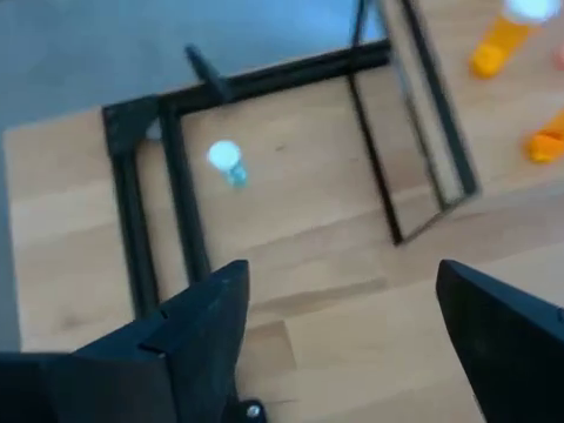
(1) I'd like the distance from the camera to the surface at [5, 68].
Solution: 1409 millimeters
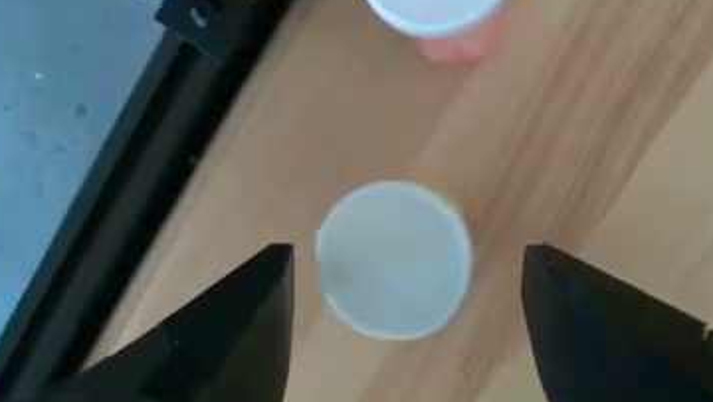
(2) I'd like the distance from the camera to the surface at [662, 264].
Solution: 155 millimeters
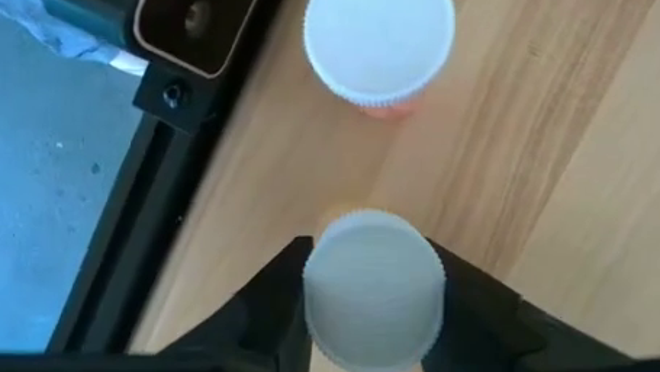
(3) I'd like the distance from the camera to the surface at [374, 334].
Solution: 83 millimeters
